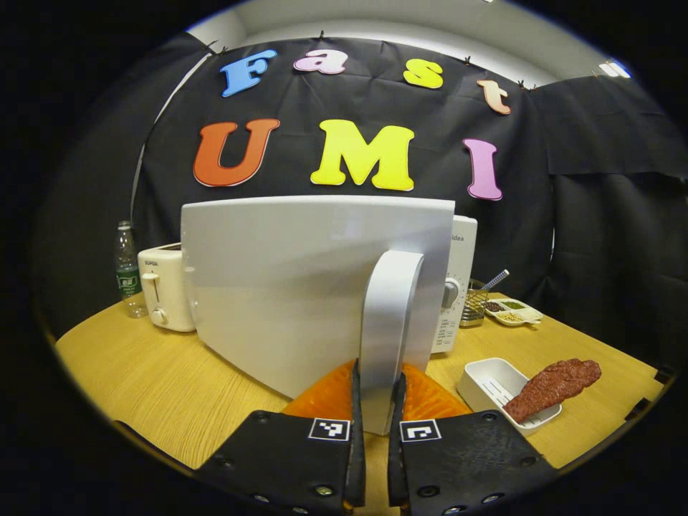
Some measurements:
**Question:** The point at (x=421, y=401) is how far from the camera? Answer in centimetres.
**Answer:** Around 8.0 cm.

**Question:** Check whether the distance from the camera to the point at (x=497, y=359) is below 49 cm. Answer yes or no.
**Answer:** yes

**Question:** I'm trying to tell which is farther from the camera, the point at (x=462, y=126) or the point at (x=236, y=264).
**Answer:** the point at (x=462, y=126)

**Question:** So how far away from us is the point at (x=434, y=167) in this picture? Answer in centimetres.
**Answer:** It's about 70.4 cm away.

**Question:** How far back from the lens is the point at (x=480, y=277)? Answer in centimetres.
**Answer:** 74.1 cm or so.

